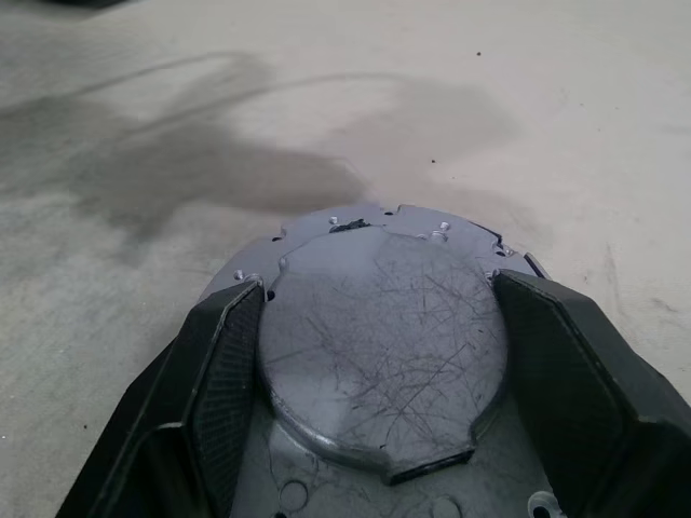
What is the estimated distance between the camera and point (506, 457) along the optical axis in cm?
7.9

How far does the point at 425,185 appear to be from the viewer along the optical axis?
0.580 ft

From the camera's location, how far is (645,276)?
13.9 cm

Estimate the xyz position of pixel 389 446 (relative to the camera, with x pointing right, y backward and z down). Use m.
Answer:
(0.009, -0.077, 0.034)

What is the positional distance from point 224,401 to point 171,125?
0.17 meters

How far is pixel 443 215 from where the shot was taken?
0.408 feet

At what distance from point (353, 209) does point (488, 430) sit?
0.07m

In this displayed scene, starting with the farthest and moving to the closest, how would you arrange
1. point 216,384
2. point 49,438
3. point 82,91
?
point 82,91 > point 49,438 > point 216,384

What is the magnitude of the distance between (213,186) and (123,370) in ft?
0.28

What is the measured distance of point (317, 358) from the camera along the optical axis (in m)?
0.09

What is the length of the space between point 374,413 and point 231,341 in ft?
0.10

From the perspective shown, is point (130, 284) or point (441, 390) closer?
point (441, 390)

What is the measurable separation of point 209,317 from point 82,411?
0.199ft

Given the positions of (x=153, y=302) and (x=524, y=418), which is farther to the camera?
(x=153, y=302)

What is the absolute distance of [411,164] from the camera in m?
0.19

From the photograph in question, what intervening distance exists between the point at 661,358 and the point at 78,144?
0.801ft

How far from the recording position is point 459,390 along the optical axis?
0.278 ft

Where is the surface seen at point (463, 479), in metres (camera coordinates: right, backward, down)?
(0.022, -0.076, 0.040)

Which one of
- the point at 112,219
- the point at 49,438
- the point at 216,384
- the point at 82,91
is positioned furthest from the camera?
the point at 82,91

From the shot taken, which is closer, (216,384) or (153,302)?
(216,384)

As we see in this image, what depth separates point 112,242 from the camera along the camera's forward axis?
0.504ft

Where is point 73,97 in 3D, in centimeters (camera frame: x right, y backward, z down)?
(-14.3, -22.7, -8.7)

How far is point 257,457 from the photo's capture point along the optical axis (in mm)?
82
